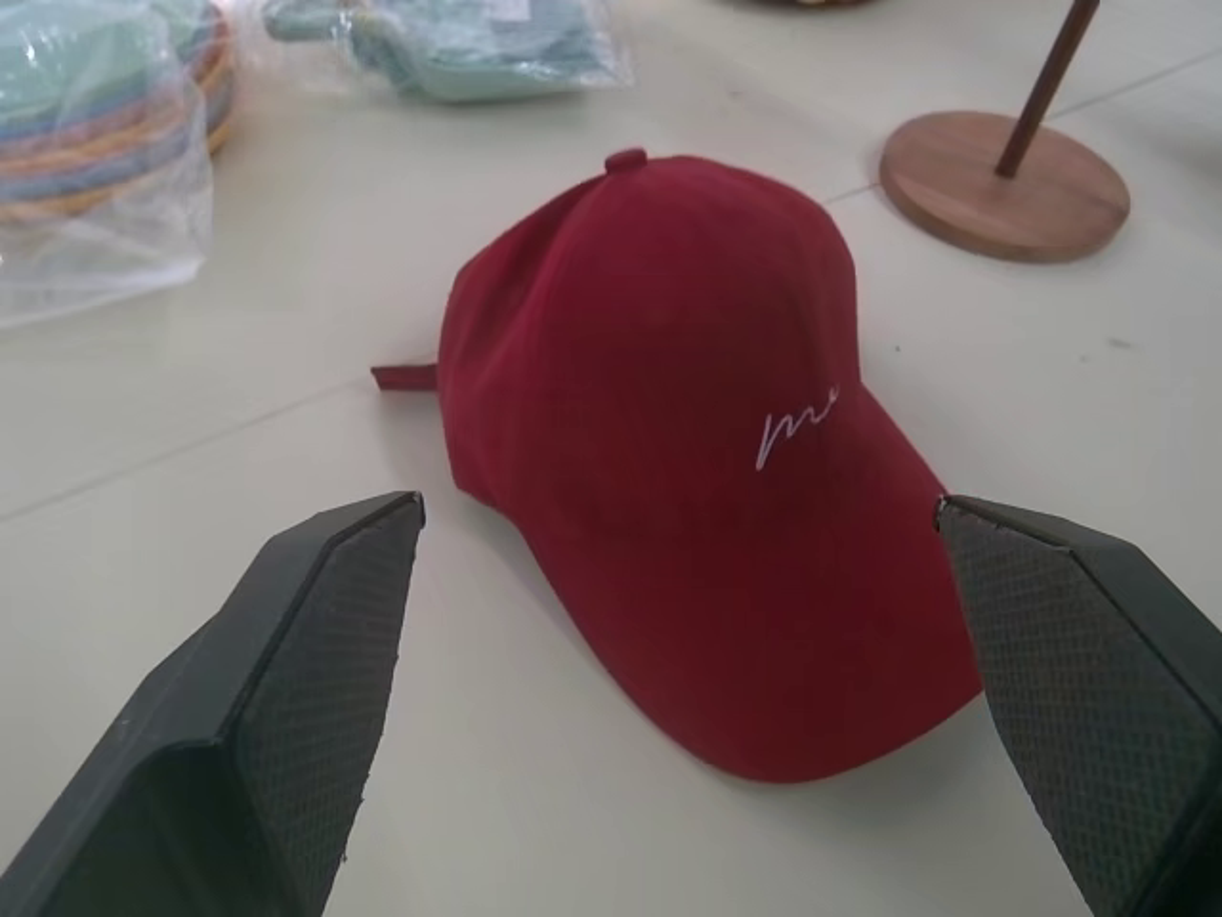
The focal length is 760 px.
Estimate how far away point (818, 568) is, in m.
0.237
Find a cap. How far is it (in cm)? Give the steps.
Position in the image: (697, 449)
Endpoints: (579, 184), (815, 779)
Span in pixels = sqrt((815 - 579)^2 + (779 - 184)^2) = 640 px
True span ≈ 19.4 cm
Depth = focal length * true span / span in pixels = 760 * 19.4 / 640 = 23.0 cm
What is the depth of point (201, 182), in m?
0.346
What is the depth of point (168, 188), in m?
0.336
